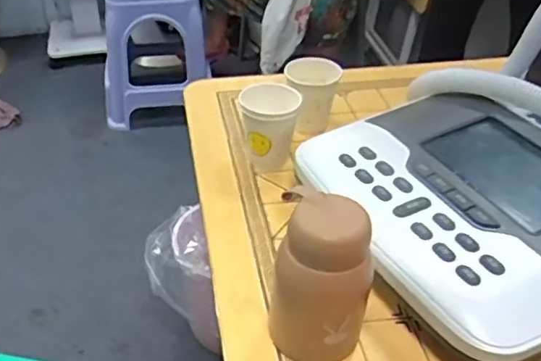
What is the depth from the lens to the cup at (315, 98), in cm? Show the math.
Edges: (313, 57), (313, 136)
True size across the line of sight ~ 9.8 cm
Apparent size = 136 - 57 = 79 px
Focal length ~ 570 px
Distance from the camera = focal length * true size / apparent size = 570 * 9.8 / 79 = 70.7 cm
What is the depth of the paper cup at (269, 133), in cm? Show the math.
Edges: (269, 81), (269, 173)
True size across the line of sight ~ 10.9 cm
Apparent size = 173 - 81 = 92 px
Distance from the camera = focal length * true size / apparent size = 570 * 10.9 / 92 = 67.5 cm
